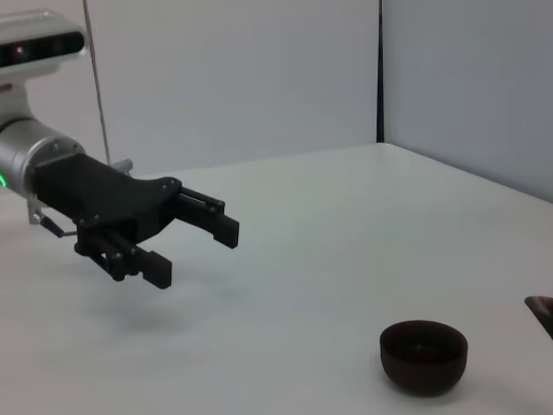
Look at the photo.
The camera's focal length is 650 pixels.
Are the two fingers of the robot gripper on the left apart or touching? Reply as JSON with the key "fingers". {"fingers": "apart"}
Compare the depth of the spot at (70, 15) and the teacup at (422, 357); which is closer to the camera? the teacup at (422, 357)
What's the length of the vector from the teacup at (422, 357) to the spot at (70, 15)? 61.6 cm
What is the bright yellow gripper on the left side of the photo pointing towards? The gripper on the left is black, not bright yellow, and it points down and to the right over the white surface.
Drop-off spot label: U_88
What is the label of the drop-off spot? It is U_88.
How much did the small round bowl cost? The photo can't show what the bowl cost, so I can't tell.
